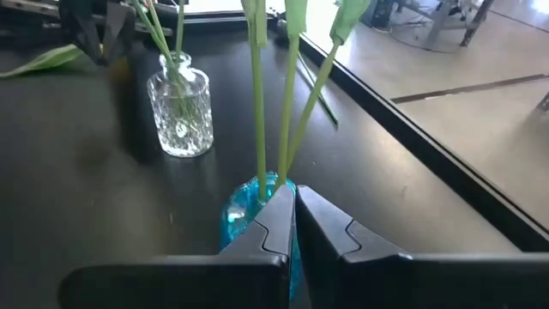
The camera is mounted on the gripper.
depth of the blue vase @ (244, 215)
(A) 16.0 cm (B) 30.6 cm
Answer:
(A)
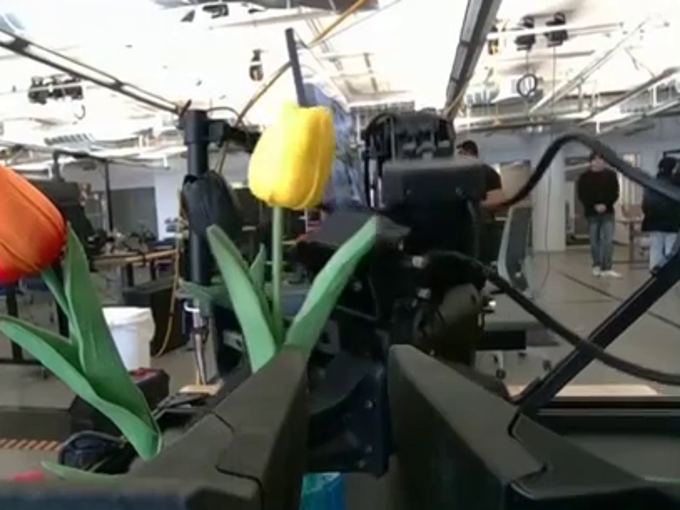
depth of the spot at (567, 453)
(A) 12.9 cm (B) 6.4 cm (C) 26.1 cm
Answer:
(B)
